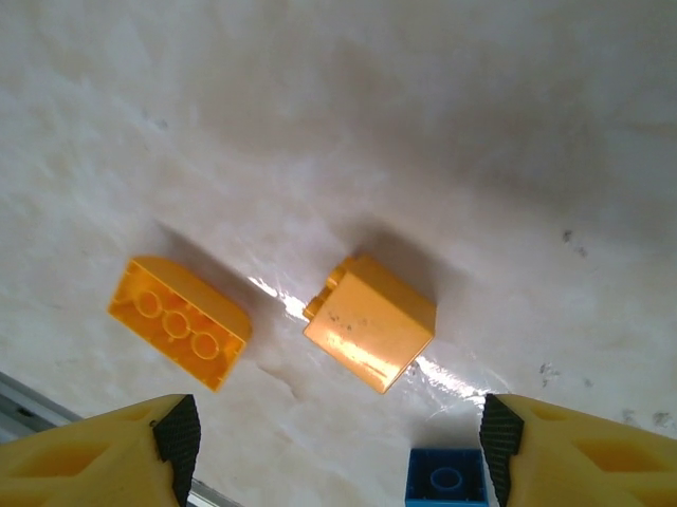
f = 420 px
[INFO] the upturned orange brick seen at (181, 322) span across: 36 millimeters
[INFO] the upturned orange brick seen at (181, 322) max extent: 63 millimeters
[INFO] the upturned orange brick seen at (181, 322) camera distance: 184 millimeters
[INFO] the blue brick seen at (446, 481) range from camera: 169 millimeters
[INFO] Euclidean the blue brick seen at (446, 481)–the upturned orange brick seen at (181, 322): 131 millimeters
